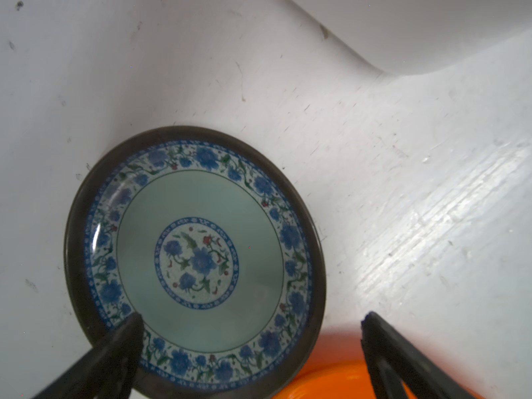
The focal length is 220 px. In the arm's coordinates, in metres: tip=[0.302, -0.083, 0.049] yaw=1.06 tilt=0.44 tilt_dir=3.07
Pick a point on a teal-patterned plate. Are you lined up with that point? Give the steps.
Teal-patterned plate: pixel (194, 263)
Going straight down, the gripper lands at: (261, 284)
Offset right in the image ≈ -0.042 m
Offset up in the image ≈ 0.009 m
Image right, in the arm's axes = (cos(yaw), sin(yaw)) = (cos(1.06), sin(1.06)) = (0.489, 0.872)
Image up, in the arm's axes = (-sin(yaw), cos(yaw)) = (-0.872, 0.489)
Move = offset right * image right + offset up * image up = -0.042 * (0.489, 0.872) + 0.009 * (-0.872, 0.489) = (-0.028, -0.032) m
Goal = tip + move = (0.302, -0.083) + (-0.028, -0.032) = (0.274, -0.115) m
Distance to move = sqrt((-0.028)^2 + (-0.032)^2) = 0.043 m
Lined up (within 0.02 m)? 0.043 >= 0.02, so no
